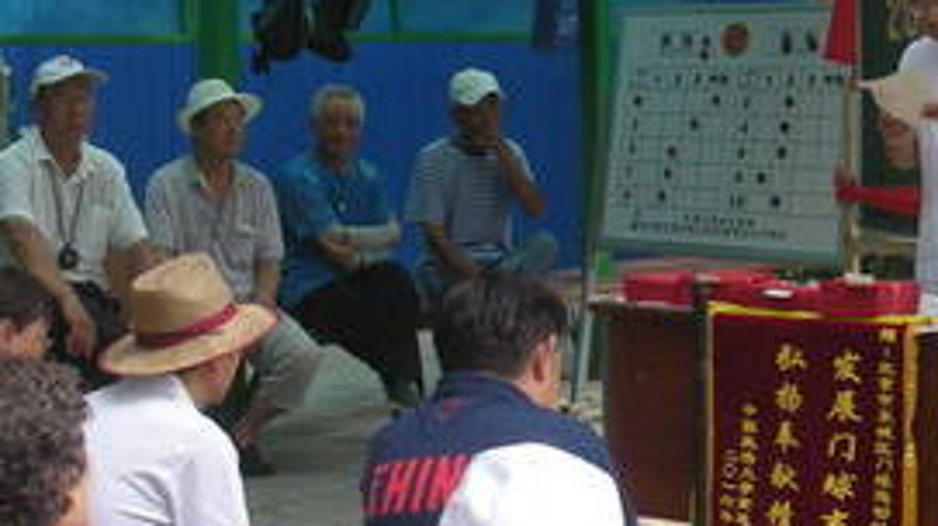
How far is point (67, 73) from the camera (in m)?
6.311
